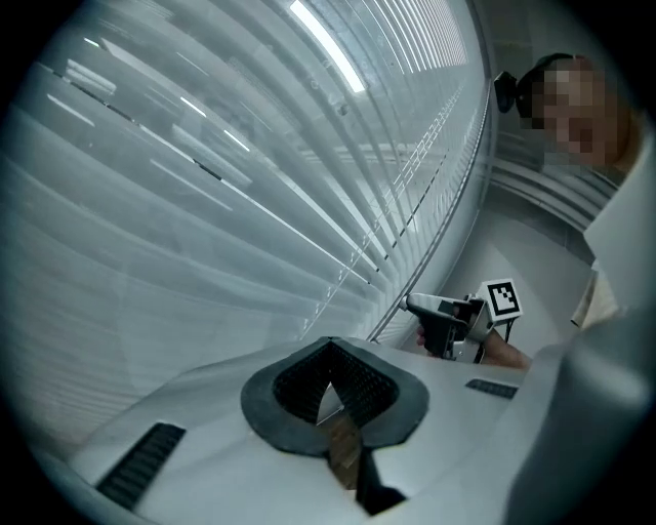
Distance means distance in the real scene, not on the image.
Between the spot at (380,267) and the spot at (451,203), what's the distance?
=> Estimated: 9.8 inches.
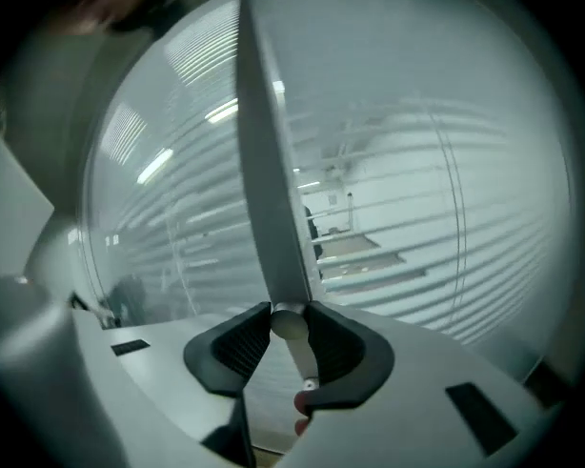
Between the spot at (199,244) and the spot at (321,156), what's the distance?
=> Estimated: 6.2 inches.
